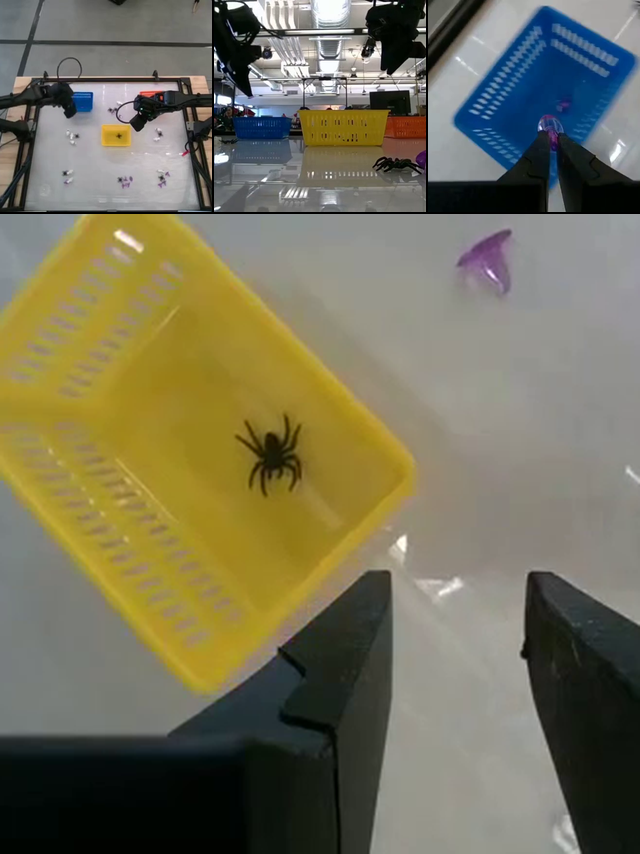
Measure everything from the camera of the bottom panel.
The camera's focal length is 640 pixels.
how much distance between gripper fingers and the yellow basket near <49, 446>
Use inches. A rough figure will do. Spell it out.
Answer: Nine inches
